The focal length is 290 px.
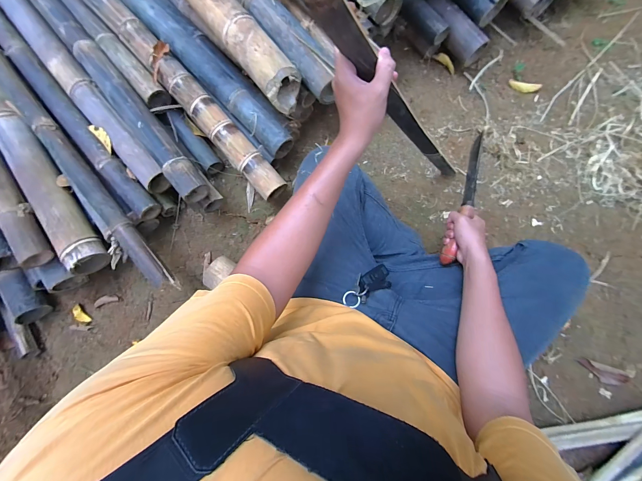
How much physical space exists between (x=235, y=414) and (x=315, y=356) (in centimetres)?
12.8

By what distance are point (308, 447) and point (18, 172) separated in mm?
1127

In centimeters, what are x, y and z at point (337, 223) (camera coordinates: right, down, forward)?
(3.5, -3.5, 60.0)

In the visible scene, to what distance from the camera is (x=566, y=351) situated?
28.71 inches

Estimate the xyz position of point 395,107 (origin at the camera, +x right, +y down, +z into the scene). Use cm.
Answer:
(12.3, -22.0, 47.4)

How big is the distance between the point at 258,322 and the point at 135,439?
16.9 centimetres

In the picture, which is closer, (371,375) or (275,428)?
(275,428)

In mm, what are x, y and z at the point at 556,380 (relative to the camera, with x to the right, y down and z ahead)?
(582, 347, 711)

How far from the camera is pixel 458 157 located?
2.734 ft

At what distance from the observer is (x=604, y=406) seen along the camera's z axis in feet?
2.287

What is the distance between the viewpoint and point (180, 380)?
0.735 ft

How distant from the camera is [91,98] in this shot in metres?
0.838

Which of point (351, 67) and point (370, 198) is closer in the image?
point (351, 67)

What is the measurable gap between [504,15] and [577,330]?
92.4cm

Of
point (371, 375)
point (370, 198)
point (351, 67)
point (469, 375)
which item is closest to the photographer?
point (371, 375)

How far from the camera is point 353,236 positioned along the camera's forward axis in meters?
0.604

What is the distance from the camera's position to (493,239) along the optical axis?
803 mm

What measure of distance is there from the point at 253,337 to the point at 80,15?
119.2 centimetres

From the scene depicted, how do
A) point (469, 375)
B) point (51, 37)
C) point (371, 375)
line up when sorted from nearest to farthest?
point (371, 375) → point (469, 375) → point (51, 37)

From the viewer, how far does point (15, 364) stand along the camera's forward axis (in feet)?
3.134

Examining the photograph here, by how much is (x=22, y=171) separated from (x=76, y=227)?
0.253 metres

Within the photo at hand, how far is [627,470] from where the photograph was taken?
25.08 inches

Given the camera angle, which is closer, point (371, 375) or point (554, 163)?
point (371, 375)
